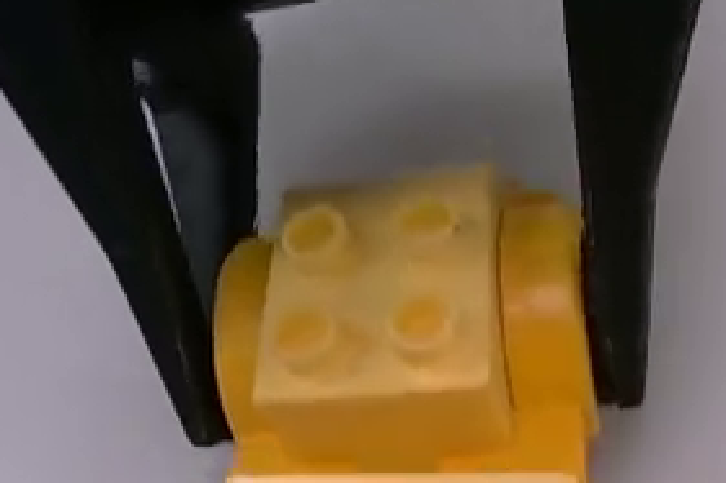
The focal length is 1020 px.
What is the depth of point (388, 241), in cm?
12.8
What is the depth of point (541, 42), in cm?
21.6
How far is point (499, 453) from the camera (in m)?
0.12
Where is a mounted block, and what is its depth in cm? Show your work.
Pixel: (375, 308)
Edges: (261, 320), (499, 314)
Size in pixels = sqrt((499 - 261)^2 + (320 - 314)^2) = 238 px
Real size: about 2.9 cm
Distance = focal length * real size / size in pixels = 1020 * 2.9 / 238 = 12.4 cm
